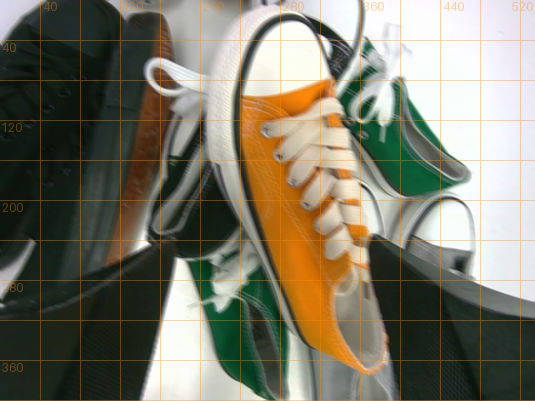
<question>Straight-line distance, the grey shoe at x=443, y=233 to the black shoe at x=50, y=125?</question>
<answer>Roughly 347 millimeters.</answer>
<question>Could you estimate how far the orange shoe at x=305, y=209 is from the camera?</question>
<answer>Roughly 200 millimeters.</answer>
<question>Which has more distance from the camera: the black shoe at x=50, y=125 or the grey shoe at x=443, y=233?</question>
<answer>The grey shoe.</answer>
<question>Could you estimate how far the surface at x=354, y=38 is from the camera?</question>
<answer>Roughly 252 millimeters.</answer>
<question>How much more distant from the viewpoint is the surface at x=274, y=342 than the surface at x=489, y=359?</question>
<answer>Roughly 189 millimeters.</answer>
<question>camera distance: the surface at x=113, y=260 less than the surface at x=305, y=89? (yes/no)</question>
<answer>No.</answer>
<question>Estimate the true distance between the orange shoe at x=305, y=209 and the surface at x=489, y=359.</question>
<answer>Roughly 141 millimeters.</answer>
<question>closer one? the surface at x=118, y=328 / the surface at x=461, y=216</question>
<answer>The surface at x=118, y=328.</answer>
